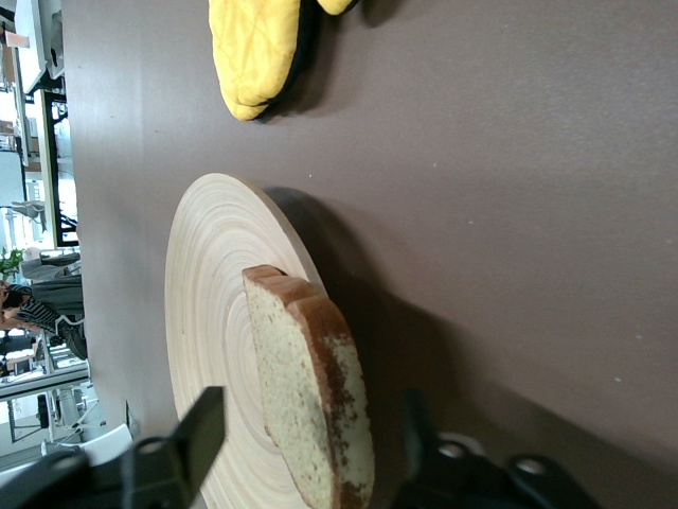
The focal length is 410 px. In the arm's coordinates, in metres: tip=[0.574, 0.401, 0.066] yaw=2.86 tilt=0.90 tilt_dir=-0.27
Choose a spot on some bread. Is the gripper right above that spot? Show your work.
Bread: pixel (307, 393)
Where the gripper would land: (314, 405)
Offset right in the image ≈ -0.005 m
Offset up in the image ≈ 0.003 m
Image right, in the arm's axes = (cos(yaw), sin(yaw)) = (cos(2.86), sin(2.86)) = (-0.961, 0.278)
Image up, in the arm's axes = (-sin(yaw), cos(yaw)) = (-0.278, -0.961)
Move = offset right × image right + offset up × image up = -0.005 × (-0.961, 0.278) + 0.003 × (-0.278, -0.961) = (0.004, -0.004) m
Target = tip + move = (0.574, 0.401) + (0.004, -0.004) = (0.578, 0.397) m
Distance to move = √(0.004² + (-0.004)²) = 0.006 m
Lined up (within 0.02 m)? 0.006 < 0.02, so yes
